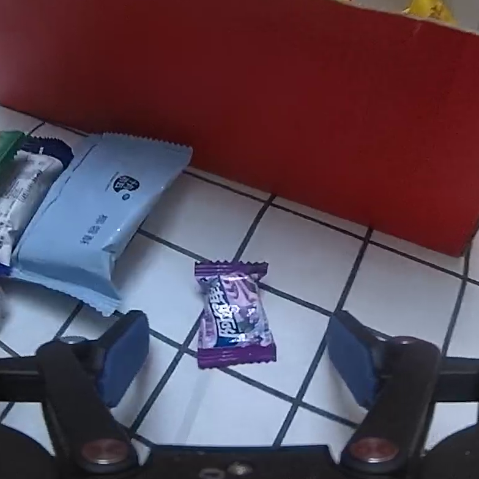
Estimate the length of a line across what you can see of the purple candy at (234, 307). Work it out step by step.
Actual size ≈ 4.0 cm
Opposite edges: (234, 261), (236, 365)
Size in the image = √((236 - 234)² + (365 - 261)²) = 104 px
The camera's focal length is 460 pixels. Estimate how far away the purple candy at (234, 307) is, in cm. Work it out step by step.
Distance = focal length × actual size / size in the image = 460 × 4.0 / 104 = 17.7 cm
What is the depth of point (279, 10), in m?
0.131
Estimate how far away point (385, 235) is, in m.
0.197
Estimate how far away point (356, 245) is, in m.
0.195
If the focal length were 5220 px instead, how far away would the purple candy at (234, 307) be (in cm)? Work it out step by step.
Distance = focal length × actual size / size in the image = 5220 × 4.0 / 104 = 200.8 cm
